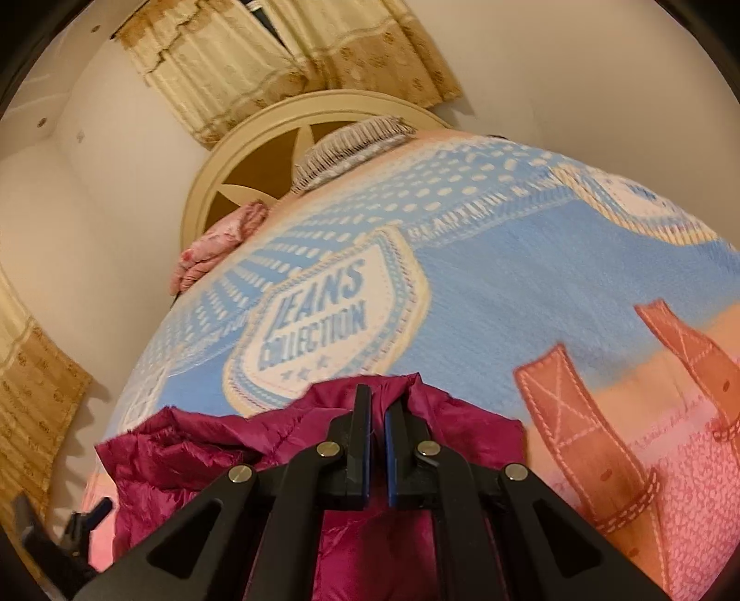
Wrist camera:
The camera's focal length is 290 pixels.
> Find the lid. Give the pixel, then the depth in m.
I'd need a view that shows the lid, and this one doesn't.
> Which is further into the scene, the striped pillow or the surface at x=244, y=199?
The surface at x=244, y=199.
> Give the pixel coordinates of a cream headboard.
x=259, y=153
